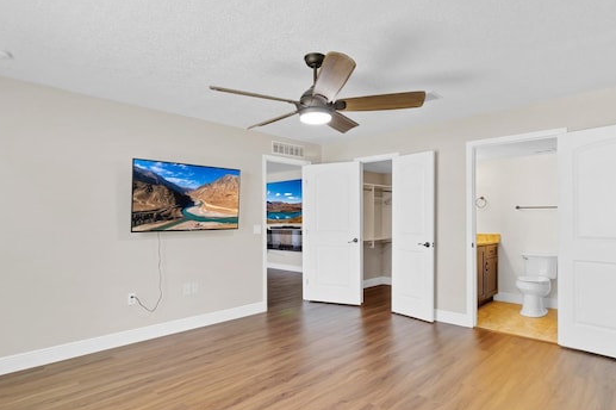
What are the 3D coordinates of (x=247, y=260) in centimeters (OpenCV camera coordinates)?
(-82, 75, 487)

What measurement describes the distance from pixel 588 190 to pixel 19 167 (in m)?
5.18

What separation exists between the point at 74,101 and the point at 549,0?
3838 mm

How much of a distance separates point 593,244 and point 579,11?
2242mm

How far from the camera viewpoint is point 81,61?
2.84 metres

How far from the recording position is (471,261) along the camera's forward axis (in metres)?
4.37

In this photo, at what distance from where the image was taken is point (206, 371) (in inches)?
121

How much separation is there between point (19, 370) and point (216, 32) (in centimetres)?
322

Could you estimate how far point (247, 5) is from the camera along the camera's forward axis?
2154 millimetres

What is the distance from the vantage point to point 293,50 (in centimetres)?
270

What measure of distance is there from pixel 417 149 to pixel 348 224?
143 centimetres

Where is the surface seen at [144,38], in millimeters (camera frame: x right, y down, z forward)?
(-1116, -1131, 2524)

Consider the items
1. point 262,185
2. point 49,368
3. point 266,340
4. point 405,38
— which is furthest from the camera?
point 262,185

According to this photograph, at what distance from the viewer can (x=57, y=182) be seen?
11.0ft

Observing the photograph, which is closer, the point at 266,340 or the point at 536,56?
the point at 536,56

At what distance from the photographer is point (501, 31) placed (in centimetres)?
248

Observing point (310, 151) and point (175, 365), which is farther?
point (310, 151)

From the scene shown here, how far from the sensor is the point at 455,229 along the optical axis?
450 centimetres

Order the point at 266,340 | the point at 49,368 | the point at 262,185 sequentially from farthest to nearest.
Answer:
the point at 262,185 > the point at 266,340 > the point at 49,368

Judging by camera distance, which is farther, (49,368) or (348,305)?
(348,305)

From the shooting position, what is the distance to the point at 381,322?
178 inches

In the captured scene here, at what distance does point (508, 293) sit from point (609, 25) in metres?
4.29

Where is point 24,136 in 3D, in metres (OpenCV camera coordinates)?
(-2.49, -0.60, 3.19)
